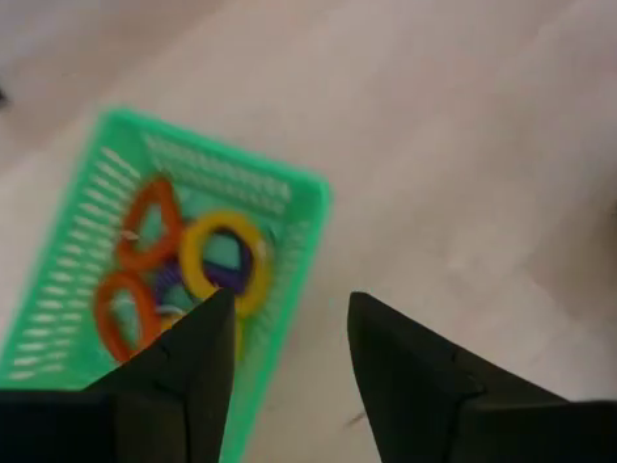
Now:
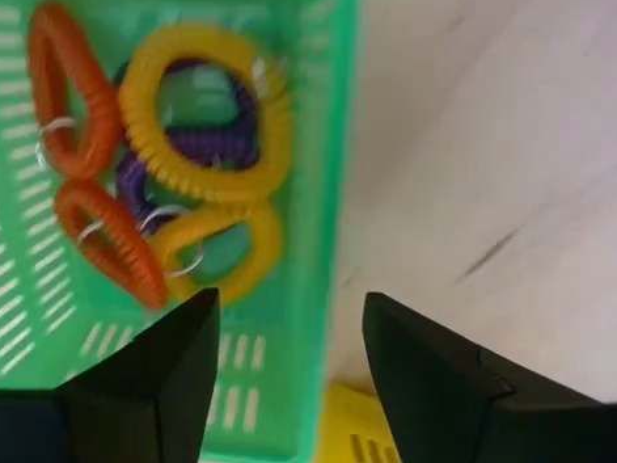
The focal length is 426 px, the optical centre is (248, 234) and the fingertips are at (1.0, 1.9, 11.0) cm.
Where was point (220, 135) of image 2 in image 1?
[227, 274]
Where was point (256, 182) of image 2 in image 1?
[239, 305]
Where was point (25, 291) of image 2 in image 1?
[47, 343]
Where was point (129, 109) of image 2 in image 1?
[184, 241]
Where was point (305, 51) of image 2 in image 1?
[289, 242]
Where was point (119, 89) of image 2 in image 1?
[182, 231]
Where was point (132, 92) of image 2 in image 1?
[191, 234]
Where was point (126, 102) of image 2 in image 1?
[185, 238]
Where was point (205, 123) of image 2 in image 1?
[221, 265]
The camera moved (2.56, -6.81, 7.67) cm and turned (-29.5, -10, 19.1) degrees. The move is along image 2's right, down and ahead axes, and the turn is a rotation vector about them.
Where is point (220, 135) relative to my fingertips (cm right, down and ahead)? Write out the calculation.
Same point in image 1: (227, 274)
Lens distortion: small
With the camera's turn undone = (227, 274) rotated by (29.5, 10, -19.1) degrees = (279, 38)
Disparity in y = 38 - 135 = -97 px
Pixels from centre = 38 - 234 = -196 px
Depth = (focal length * move down - pixels from centre * move ahead) / disparity = (426 * (-6.81) - (-196) * 7.67) / (-97) = (-2901.06 - (-1503.32)) / (-97) = -1397.74 / (-97) = 14.4 cm
Right of the camera = (x - centre x) * depth / focal length = (220 - 248) * 14.4 / 426 = -0.9 cm
Down from the camera = (y - centre y) * depth / focal length = (135 - 234) * 14.4 / 426 = -3.3 cm
Offset = (right, down, depth) - fingertips = (-0.9, -3.3, 14.4) - (1.0, 1.9, 11.0) = (-1.9, -5.2, 3.4) cm
If I closed now, would that point be between the fingertips? no
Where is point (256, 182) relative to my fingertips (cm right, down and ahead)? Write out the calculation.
Same point in image 1: (239, 305)
Lens distortion: small
With the camera's turn undone = (239, 305) rotated by (29.5, 10, -19.1) degrees = (302, 67)
Disparity in y = 67 - 182 = -115 px
Pixels from centre = 67 - 234 = -167 px
Depth = (focal length * move down - pixels from centre * move ahead) / disparity = (426 * (-6.81) - (-167) * 7.67) / (-115) = (-2901.06 - (-1280.89)) / (-115) = -1620.17 / (-115) = 14.1 cm
Right of the camera = (x - centre x) * depth / focal length = (256 - 248) * 14.1 / 426 = 0.3 cm
Down from the camera = (y - centre y) * depth / focal length = (182 - 234) * 14.1 / 426 = -1.7 cm
Offset = (right, down, depth) - fingertips = (0.3, -1.7, 14.1) - (1.0, 1.9, 11.0) = (-0.7, -3.6, 3.1) cm
If I closed now, would that point be between the fingertips? no
